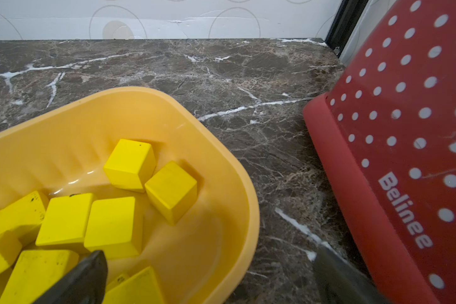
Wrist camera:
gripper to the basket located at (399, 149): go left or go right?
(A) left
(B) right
B
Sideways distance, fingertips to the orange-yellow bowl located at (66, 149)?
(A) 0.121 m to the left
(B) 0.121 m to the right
A
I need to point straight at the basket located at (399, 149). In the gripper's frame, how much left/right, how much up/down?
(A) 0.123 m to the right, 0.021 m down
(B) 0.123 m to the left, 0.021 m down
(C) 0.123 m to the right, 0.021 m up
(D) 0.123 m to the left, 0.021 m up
C
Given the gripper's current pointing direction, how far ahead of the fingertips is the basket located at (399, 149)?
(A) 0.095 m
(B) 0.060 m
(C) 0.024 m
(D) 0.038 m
B
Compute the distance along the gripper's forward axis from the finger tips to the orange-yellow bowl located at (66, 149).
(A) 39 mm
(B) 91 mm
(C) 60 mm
B
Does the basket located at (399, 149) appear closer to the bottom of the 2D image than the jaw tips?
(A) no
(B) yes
A
